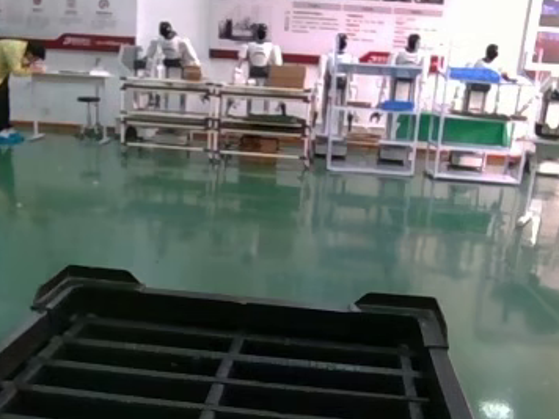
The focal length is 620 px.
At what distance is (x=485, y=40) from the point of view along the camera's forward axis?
239.10 inches

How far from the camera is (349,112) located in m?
6.108

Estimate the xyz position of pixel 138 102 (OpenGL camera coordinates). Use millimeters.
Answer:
(-1411, 1062, -6238)

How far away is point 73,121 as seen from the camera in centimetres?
655.0

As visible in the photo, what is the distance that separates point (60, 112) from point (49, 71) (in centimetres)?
45.7

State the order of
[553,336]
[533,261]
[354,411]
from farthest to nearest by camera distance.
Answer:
[533,261] > [553,336] > [354,411]

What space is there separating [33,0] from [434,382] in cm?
697.8

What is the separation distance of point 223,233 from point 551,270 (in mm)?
1956

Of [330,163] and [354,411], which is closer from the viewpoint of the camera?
[354,411]

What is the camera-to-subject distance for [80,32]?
21.349 feet

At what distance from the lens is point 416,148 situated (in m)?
6.029

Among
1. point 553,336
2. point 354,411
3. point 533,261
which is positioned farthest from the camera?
point 533,261

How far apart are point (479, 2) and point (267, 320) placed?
243.23 inches

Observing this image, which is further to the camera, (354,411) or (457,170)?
(457,170)

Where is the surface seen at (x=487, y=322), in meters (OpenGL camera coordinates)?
(0.963, -0.526, -2.842)

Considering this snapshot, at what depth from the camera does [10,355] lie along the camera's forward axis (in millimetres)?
432

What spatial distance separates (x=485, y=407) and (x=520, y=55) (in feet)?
15.501

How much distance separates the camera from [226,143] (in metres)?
6.097

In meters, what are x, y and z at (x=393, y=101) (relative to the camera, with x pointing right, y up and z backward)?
(1.059, 1.003, -5.889)

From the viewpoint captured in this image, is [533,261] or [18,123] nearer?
[533,261]

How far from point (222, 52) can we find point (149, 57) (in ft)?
2.482

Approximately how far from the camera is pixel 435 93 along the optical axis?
5883mm

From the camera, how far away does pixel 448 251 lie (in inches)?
150.72
